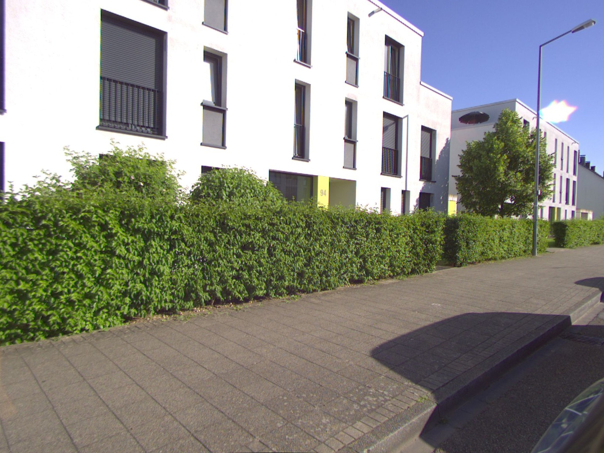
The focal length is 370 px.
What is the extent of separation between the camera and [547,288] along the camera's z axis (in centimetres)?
811

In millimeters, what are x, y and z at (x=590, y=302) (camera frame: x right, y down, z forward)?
(5158, 1302, 7113)

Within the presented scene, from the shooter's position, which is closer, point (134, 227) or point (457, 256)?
point (134, 227)

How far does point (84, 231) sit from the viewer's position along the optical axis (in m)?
4.03

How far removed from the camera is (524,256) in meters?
14.4

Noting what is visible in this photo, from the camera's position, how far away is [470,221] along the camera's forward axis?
11536 mm

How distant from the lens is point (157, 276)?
4.57 meters

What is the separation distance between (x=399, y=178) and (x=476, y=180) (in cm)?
644

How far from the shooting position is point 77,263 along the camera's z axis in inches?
159

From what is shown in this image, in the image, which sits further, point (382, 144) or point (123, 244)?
point (382, 144)

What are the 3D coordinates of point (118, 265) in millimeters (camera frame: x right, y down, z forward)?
(-2194, 447, 4341)

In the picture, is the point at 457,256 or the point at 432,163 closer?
the point at 457,256

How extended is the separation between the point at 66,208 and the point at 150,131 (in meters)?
4.87

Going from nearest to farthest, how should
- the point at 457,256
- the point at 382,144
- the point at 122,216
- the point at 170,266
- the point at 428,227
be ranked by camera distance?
the point at 122,216, the point at 170,266, the point at 428,227, the point at 457,256, the point at 382,144

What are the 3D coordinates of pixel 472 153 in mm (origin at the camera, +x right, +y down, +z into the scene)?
(8217, -3421, 18701)

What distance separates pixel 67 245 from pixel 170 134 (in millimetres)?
5137

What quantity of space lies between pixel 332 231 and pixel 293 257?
107 cm

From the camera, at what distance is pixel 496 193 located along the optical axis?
17224mm

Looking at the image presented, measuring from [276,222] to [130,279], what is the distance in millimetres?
2396

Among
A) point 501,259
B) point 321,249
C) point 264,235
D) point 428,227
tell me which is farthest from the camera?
point 501,259

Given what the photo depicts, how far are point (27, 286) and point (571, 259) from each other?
16.1 meters

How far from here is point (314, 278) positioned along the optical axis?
6828mm

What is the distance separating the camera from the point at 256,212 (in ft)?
18.9
